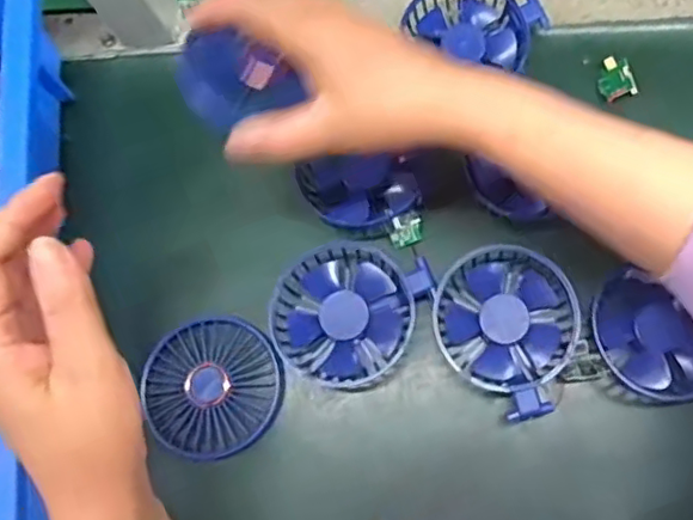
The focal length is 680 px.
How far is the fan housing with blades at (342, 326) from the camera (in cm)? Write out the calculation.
Edge pixels: (342, 243), (342, 391)
True size: about 9.6 cm
Apparent size = 391 - 243 = 148 px
Depth = focal length * true size / apparent size = 680 * 9.6 / 148 = 44.1 cm
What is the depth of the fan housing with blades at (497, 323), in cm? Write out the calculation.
Edge pixels: (510, 245), (510, 423)
True size: about 11.4 cm
Apparent size = 423 - 245 = 178 px
Depth = focal length * true size / apparent size = 680 * 11.4 / 178 = 43.6 cm
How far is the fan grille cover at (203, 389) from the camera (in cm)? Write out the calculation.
Edge pixels: (140, 389), (285, 389)
True size: about 9.3 cm
Apparent size = 285 - 140 = 145 px
Depth = focal length * true size / apparent size = 680 * 9.3 / 145 = 43.6 cm
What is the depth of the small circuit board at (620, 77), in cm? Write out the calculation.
Edge pixels: (605, 57), (620, 100)
True size: about 3.2 cm
Apparent size = sqrt((620 - 605)^2 + (100 - 57)^2) = 46 px
Depth = focal length * true size / apparent size = 680 * 3.2 / 46 = 47.3 cm
